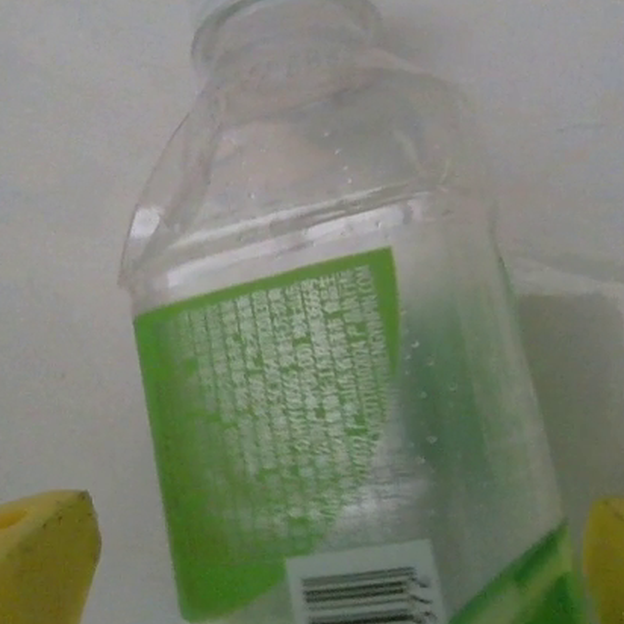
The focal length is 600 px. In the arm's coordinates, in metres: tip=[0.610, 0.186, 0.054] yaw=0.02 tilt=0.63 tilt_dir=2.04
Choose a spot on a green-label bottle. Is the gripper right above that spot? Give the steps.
Green-label bottle: pixel (305, 399)
Going straight down, the gripper lands at: (340, 520)
Error right in the picture ≈ 0.004 m
Error up in the picture ≈ 0.020 m
Picture right, in the arm's axes = (cos(yaw), sin(yaw)) = (cos(0.02), sin(0.02)) = (1.000, 0.020)
Picture up, in the arm's axes = (-sin(yaw), cos(yaw)) = (-0.020, 1.000)
Move = error right × picture right + error up × picture up = 0.004 × (1.000, 0.020) + 0.020 × (-0.020, 1.000) = (0.004, 0.020) m
New position = tip + move = (0.610, 0.186) + (0.004, 0.020) = (0.614, 0.206) m
Distance to move = √(0.004² + 0.020²) = 0.02040 m
Lined up (within 0.02 m)? 0.02040 ≥ 0.02, so no
